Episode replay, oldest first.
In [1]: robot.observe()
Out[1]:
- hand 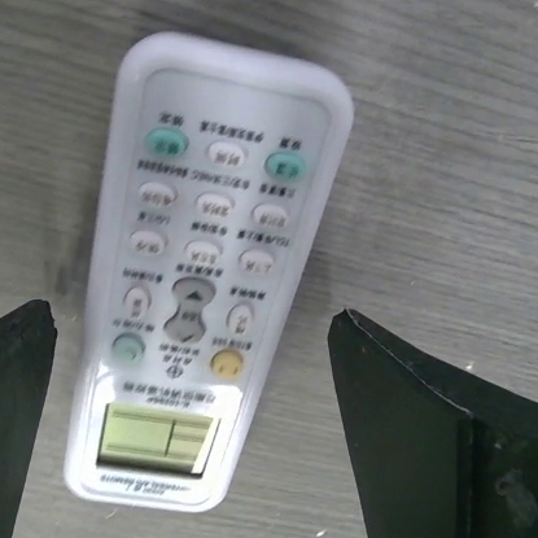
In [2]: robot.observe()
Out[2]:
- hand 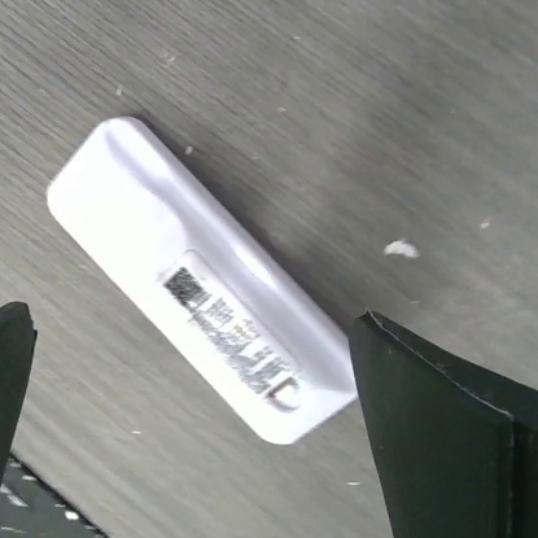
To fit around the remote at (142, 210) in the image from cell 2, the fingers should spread forty-seven millimetres.
